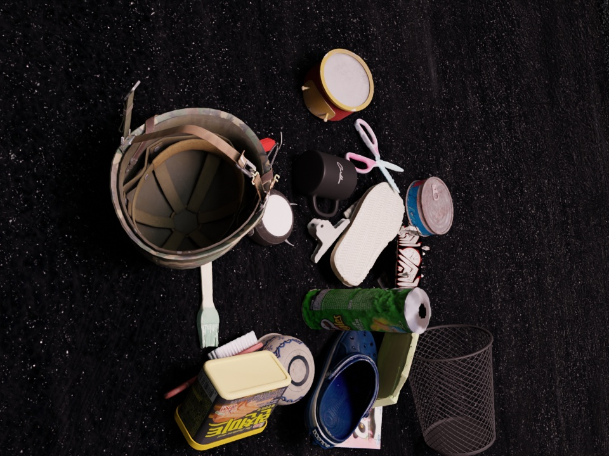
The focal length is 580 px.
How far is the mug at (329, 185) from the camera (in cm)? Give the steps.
Edges: (322, 151), (322, 218)
True size across the line of sight ≈ 11.8 cm
Apparent size = 218 - 151 = 67 px
Depth = focal length × true size / apparent size = 580 × 11.8 / 67 = 102.1 cm
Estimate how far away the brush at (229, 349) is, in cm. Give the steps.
Edges: (164, 395), (261, 342)
True size across the line of sight ≈ 15.9 cm
Apparent size = √((261 - 164)² + (395 - 342)²) = 111 px
Depth = focal length × true size / apparent size = 580 × 15.9 / 111 = 83.1 cm
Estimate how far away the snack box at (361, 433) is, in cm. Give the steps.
Edges: (333, 446), (380, 446)
True size across the line of sight ≈ 8.3 cm
Apparent size = 380 - 333 = 47 px
Depth = focal length × true size / apparent size = 580 × 8.3 / 47 = 102.4 cm
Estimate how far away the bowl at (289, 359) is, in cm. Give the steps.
Edges: (273, 333), (294, 403)
True size across the line of sight ≈ 11.6 cm
Apparent size = √((294 - 273)² + (403 - 333)²) = 73 px
Depth = focal length × true size / apparent size = 580 × 11.6 / 73 = 92.2 cm
